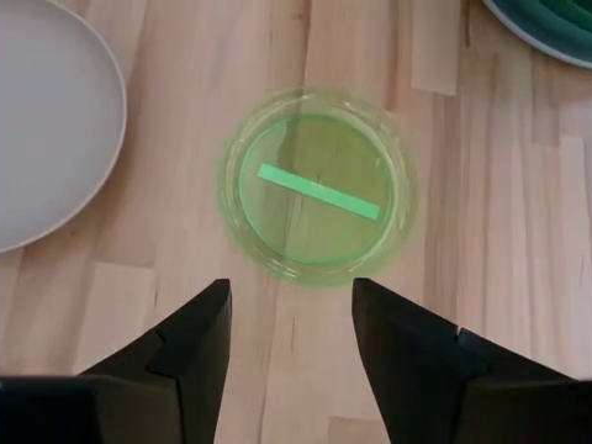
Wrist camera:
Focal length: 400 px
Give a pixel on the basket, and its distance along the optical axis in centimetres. I don't see the basket anywhere in the frame.
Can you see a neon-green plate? yes
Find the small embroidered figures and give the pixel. I'd need a view that shows the small embroidered figures, and this one doesn't.
